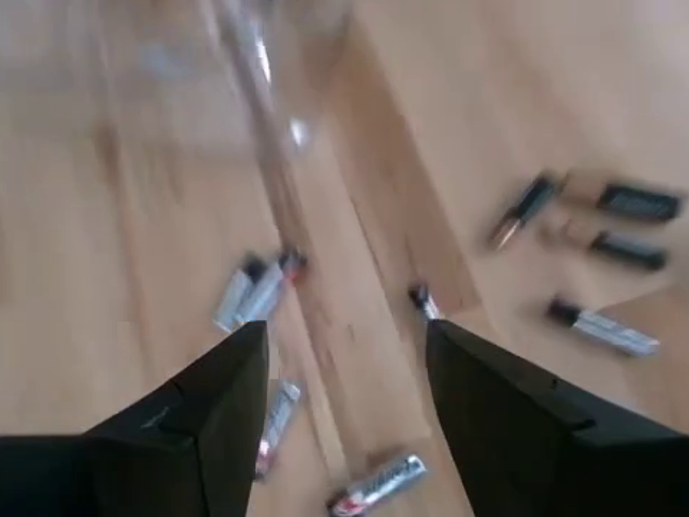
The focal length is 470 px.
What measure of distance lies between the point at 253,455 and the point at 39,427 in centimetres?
24.0

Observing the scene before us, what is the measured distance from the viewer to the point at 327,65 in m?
0.28

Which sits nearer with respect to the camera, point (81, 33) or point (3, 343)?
point (3, 343)

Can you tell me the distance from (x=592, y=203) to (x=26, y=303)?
1.075ft

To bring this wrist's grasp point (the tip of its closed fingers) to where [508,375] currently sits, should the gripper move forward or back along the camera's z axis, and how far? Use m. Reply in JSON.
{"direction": "back", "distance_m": 0.032}

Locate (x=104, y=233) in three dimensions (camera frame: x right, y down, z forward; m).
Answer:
(-0.150, -0.016, 0.280)

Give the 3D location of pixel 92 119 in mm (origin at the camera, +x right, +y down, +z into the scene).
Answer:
(-171, -94, 304)

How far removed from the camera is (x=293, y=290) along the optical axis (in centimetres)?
25.1

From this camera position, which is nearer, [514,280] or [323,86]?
[514,280]

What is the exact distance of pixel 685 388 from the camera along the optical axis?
21.0cm

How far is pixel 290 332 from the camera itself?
0.24 m

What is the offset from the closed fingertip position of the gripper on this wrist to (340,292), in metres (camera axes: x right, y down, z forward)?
(-0.005, -0.001, 0.136)

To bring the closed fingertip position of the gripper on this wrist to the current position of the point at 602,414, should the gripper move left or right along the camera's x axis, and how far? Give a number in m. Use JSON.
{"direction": "right", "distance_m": 0.033}

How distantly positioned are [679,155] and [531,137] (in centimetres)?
6.6

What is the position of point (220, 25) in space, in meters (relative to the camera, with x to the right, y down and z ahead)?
(-0.082, -0.154, 0.302)

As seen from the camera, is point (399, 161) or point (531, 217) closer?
point (531, 217)

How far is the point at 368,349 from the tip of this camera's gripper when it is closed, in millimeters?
130

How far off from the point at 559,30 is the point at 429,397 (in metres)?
0.21

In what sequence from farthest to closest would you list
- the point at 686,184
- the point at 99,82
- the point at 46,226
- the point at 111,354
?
the point at 99,82 > the point at 46,226 > the point at 111,354 > the point at 686,184

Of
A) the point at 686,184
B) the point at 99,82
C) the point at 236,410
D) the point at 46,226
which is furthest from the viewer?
the point at 99,82

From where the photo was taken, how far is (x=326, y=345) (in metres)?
0.24

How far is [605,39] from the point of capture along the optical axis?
25.3cm

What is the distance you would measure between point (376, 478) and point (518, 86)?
0.698 feet

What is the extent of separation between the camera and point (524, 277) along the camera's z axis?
23.2 centimetres

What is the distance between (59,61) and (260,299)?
242 millimetres

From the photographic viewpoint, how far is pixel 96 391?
256mm

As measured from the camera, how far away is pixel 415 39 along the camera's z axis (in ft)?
0.90
